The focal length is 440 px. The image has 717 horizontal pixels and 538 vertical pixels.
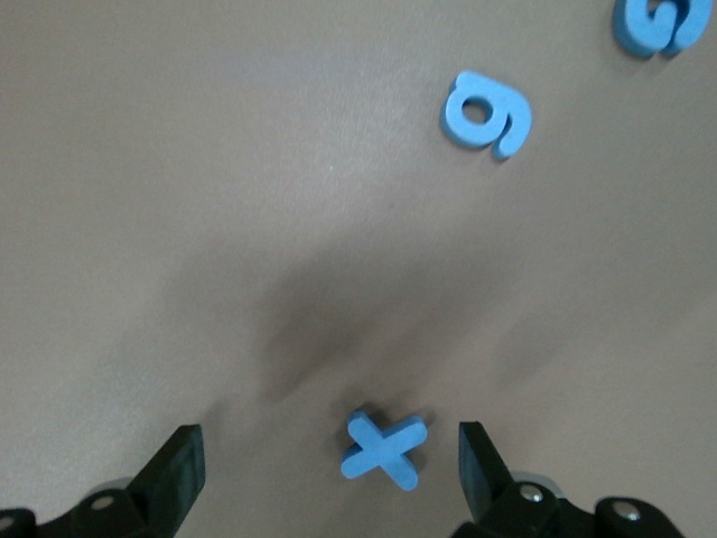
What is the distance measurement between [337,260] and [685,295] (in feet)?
0.468

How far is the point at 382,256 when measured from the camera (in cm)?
17.0

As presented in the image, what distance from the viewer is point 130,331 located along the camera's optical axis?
16.9cm

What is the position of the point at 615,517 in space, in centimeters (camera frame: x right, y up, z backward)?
(5.5, -5.4, -9.3)

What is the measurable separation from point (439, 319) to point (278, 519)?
0.107 m

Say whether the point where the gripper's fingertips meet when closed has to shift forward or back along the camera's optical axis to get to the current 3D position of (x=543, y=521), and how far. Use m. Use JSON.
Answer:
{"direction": "back", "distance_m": 0.070}

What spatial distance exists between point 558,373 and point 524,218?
66 mm

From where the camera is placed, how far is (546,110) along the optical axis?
0.544ft

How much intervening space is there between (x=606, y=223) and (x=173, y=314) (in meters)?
0.175

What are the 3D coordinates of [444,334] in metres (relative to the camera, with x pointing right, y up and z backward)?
(0.033, -0.026, -0.174)

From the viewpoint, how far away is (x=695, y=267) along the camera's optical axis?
0.175 metres

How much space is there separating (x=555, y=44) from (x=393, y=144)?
7.2 cm

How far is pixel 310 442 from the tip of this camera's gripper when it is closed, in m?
0.020

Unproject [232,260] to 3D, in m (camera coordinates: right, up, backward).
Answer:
(-0.050, 0.004, -0.168)

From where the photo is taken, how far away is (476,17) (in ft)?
0.528

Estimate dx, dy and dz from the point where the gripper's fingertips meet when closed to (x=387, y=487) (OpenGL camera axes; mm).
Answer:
(22, -31, -17)

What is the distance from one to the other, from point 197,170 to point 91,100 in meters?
0.046

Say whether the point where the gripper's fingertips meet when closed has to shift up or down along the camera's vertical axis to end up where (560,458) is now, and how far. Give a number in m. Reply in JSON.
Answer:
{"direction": "down", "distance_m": 0.020}

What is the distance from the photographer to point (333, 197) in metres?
0.166

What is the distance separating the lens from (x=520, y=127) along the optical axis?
16.0cm

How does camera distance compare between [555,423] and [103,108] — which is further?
[555,423]

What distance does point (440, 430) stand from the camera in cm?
17.9

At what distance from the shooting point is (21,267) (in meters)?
0.165
